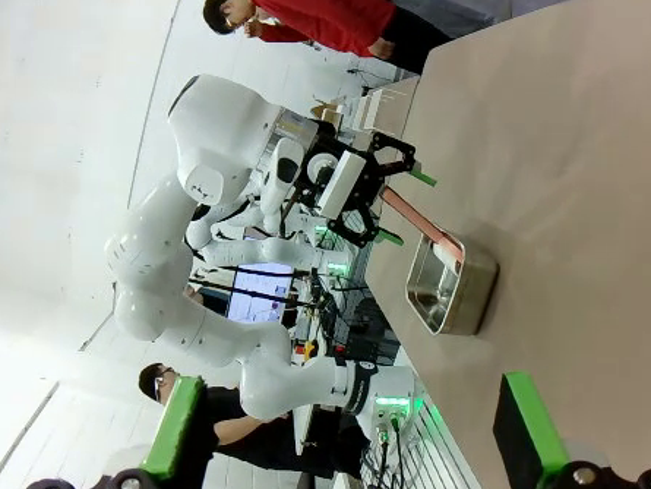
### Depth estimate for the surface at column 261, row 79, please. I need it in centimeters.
431.9

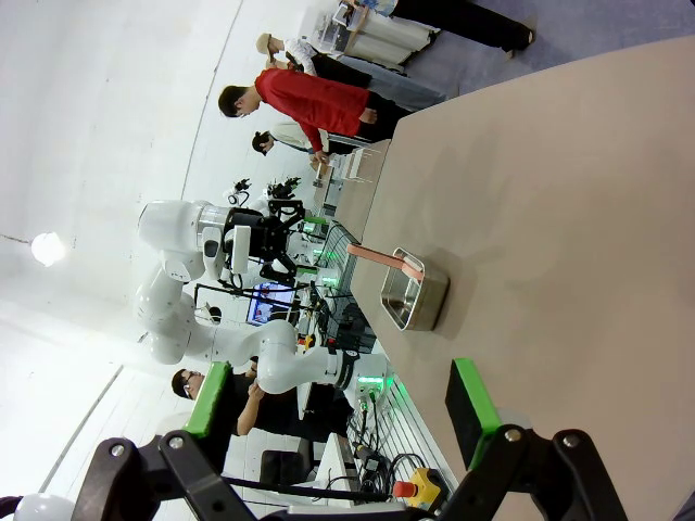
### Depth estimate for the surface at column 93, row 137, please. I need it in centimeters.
371.3

